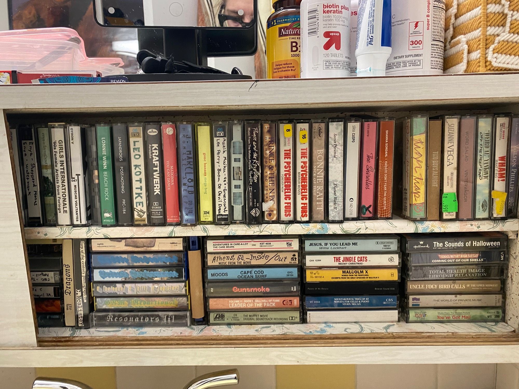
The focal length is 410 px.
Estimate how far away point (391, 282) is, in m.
0.474
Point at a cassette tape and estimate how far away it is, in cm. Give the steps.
Position in the image: (255, 317)
Opposite edges: (209, 318), (301, 317)
Span in pixels = √((301 - 209)² + (318 - 317)²) = 92 px
True span ≈ 10.7 cm
Depth = focal length × true span / span in pixels = 410 × 10.7 / 92 = 47.7 cm
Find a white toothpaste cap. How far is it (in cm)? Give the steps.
Position in the image: (371, 64)
Opposite edges: (357, 68), (387, 60)
Span in pixels = √((387 - 357)² + (68 - 60)²) = 31 px
True span ≈ 3.2 cm
Depth = focal length × true span / span in pixels = 410 × 3.2 / 31 = 42.3 cm
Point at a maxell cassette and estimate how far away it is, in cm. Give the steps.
Position in the image: (220, 172)
Opposite edges: (219, 121), (221, 223)
Span in pixels = √((221 - 219)² + (223 - 121)²) = 102 px
True span ≈ 11.3 cm
Depth = focal length × true span / span in pixels = 410 × 11.3 / 102 = 45.4 cm
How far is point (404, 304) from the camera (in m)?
0.485
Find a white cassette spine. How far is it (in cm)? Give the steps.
Position in the image: (500, 160)
Opposite edges: (497, 216), (502, 116)
Span in pixels = √((502 - 497)² + (216 - 116)²) = 100 px
True span ≈ 10.9 cm
Depth = focal length × true span / span in pixels = 410 × 10.9 / 100 = 44.7 cm
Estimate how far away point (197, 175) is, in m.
0.456
